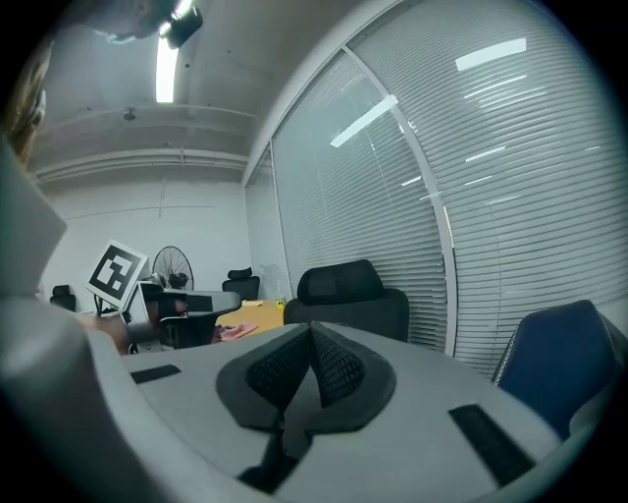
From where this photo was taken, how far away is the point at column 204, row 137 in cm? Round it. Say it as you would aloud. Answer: one hundred seventy-eight centimetres
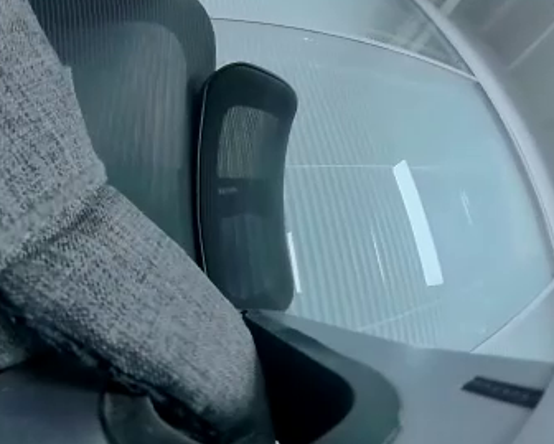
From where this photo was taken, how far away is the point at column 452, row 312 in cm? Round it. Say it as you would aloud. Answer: sixty-one centimetres
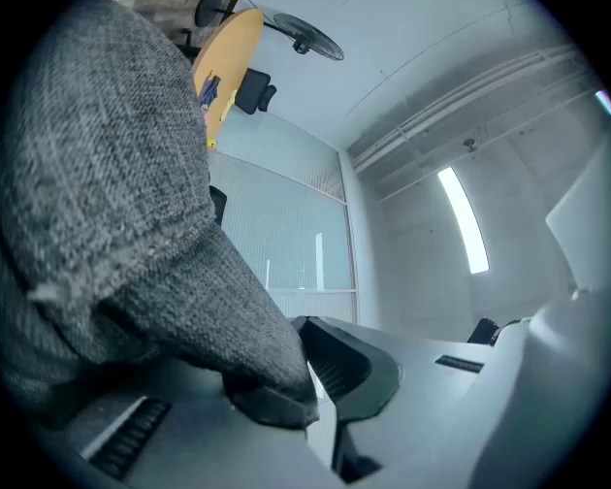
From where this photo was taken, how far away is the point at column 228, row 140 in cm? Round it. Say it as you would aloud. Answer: one hundred twelve centimetres
